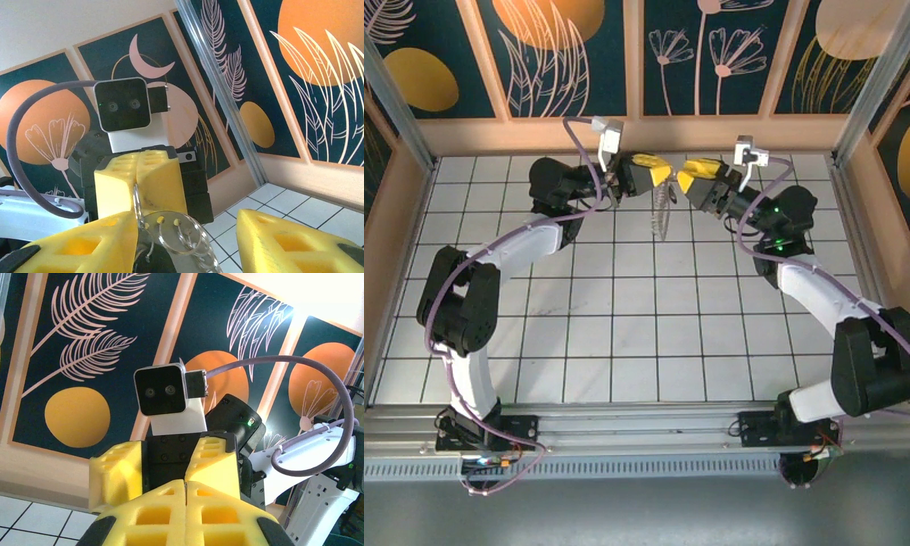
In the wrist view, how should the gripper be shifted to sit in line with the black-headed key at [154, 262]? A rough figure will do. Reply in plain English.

Go 1 centimetre to the left and 2 centimetres down.

